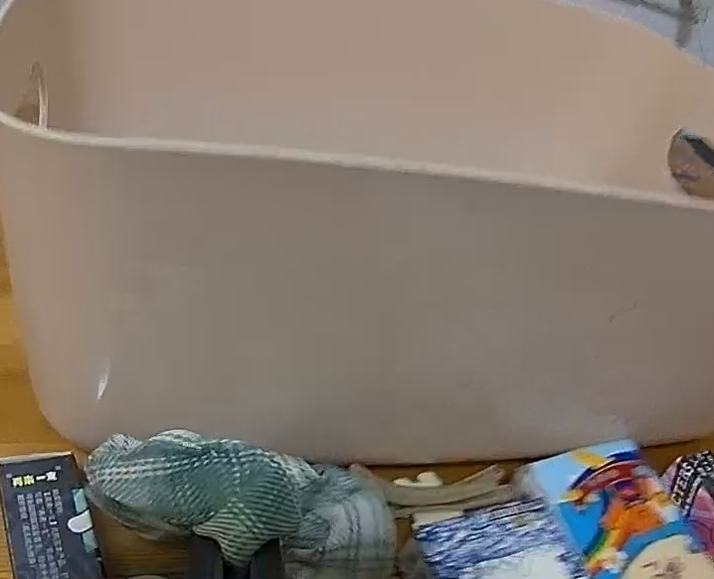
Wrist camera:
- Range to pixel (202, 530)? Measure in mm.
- 134 millimetres
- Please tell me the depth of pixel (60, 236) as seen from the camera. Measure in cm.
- 15.9 centimetres
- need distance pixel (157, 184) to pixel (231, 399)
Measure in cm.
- 7.3 centimetres
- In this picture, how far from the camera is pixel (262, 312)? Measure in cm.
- 17.9 centimetres
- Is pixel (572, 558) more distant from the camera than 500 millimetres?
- no
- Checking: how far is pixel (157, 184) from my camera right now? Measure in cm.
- 15.0 centimetres
